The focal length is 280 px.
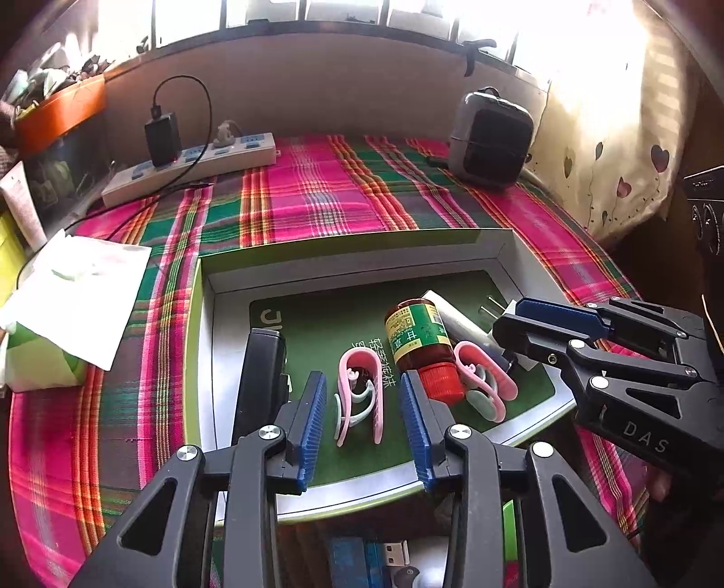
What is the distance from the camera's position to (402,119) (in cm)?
43.9

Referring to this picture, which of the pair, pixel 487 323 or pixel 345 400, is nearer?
pixel 345 400

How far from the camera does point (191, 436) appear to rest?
0.301 feet

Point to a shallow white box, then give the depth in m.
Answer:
[353, 253], 0.184 m

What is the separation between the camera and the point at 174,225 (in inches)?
8.84

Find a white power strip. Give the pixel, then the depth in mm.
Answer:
(219, 160), 282 mm

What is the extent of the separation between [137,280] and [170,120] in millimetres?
229

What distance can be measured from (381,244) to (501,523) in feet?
0.56

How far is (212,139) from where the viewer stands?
1.259 feet

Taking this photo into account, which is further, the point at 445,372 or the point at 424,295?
the point at 424,295

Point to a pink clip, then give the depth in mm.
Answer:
(359, 398), 131 mm

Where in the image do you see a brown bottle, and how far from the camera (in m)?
[420, 337], 0.137 m

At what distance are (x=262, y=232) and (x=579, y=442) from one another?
0.988 ft

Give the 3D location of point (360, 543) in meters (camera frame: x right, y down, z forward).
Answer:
(0.000, 0.097, 0.084)

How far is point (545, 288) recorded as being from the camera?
7.31 inches

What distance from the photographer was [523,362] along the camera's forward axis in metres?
0.16

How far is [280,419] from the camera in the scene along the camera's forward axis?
0.09 metres

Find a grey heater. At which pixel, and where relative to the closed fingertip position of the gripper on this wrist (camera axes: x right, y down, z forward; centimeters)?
(490,135), offset (17.1, -26.2, 15.8)

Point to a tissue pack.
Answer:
(73, 308)

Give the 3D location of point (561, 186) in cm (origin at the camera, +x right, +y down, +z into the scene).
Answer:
(44.8, -27.1, 46.0)

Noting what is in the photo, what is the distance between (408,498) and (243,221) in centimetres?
24.5

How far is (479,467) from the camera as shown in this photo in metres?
0.06

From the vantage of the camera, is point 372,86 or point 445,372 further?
point 372,86
